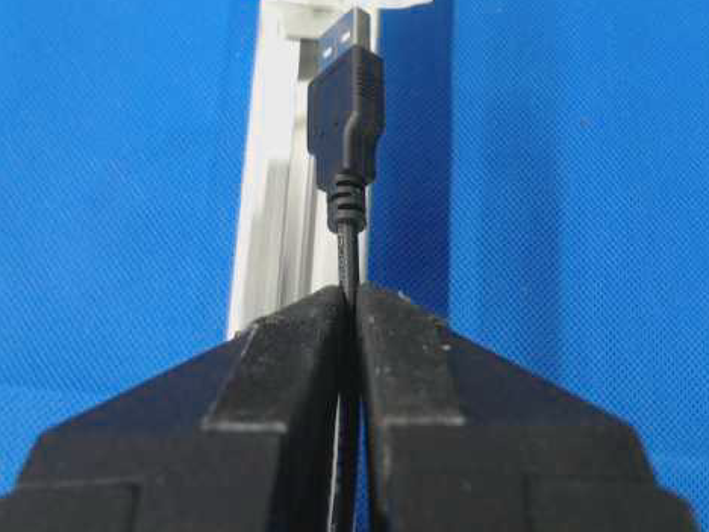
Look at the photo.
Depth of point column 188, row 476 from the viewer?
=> The depth is 86 millimetres.
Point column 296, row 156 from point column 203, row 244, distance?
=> I'd say 34 millimetres.
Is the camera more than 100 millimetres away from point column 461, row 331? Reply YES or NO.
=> YES
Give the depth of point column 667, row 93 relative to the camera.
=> It's roughly 272 millimetres from the lens.
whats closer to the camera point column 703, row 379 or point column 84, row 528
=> It looks like point column 84, row 528 is nearer.
